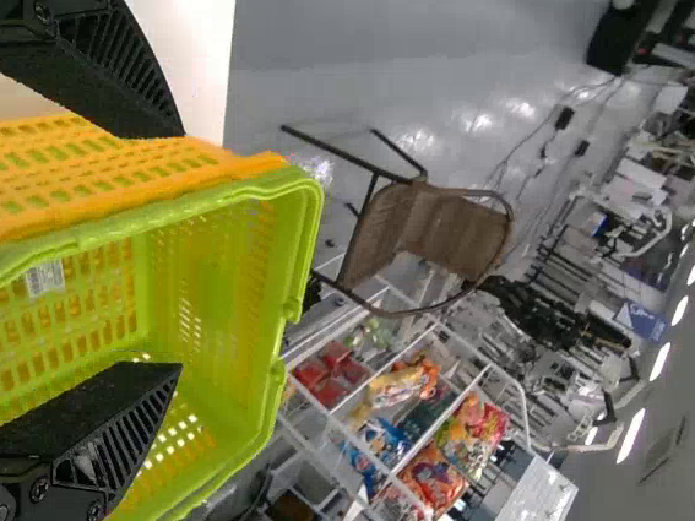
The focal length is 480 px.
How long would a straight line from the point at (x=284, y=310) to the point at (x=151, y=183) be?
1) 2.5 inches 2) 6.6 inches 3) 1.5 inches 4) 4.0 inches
2
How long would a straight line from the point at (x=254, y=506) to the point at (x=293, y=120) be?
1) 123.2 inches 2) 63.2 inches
1
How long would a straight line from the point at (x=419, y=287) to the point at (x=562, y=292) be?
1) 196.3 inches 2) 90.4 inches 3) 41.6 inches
1
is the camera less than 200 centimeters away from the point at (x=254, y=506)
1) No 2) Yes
1
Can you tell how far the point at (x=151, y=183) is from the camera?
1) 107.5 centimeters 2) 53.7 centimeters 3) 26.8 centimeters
3
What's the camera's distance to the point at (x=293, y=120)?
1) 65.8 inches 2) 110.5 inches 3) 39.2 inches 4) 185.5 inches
1
